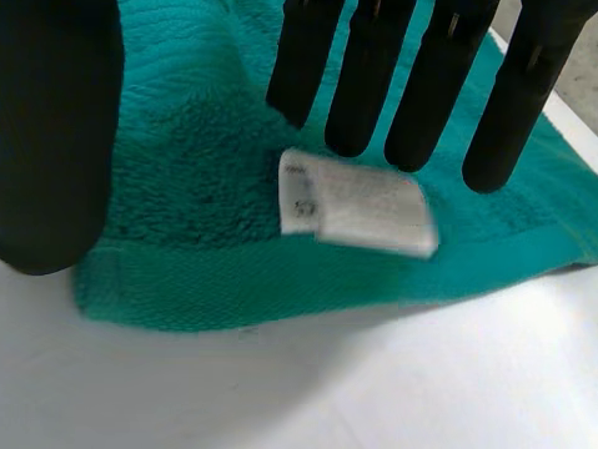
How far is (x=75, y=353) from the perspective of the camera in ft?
0.30

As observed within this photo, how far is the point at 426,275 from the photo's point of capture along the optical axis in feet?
0.51

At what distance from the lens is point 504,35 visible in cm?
57.6

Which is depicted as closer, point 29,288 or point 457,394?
point 29,288

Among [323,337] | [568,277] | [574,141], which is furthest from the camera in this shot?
[574,141]

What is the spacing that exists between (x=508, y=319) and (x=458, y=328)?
0.106ft

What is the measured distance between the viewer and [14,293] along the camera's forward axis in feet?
0.30

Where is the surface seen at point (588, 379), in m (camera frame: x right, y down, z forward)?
(0.109, 0.059, 0.182)

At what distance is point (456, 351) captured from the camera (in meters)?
0.15

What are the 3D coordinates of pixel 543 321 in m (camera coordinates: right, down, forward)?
(0.095, 0.038, 0.188)

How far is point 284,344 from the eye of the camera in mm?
113

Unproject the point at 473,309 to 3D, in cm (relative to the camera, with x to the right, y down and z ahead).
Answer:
(5.9, 2.9, 16.4)

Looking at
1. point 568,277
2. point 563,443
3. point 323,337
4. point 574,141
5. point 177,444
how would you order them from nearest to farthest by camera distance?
1. point 177,444
2. point 323,337
3. point 563,443
4. point 568,277
5. point 574,141

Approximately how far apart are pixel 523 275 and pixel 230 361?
5.46 inches

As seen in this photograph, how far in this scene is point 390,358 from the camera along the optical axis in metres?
0.13

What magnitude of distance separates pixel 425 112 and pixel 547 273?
0.392 feet

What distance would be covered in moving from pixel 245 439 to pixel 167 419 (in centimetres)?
1.6

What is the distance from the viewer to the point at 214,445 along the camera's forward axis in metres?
0.09

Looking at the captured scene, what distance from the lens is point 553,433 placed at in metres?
0.15

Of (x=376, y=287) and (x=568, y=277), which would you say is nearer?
(x=376, y=287)

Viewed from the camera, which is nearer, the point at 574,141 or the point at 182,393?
the point at 182,393

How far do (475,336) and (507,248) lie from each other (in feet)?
0.19

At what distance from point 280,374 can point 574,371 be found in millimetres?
130
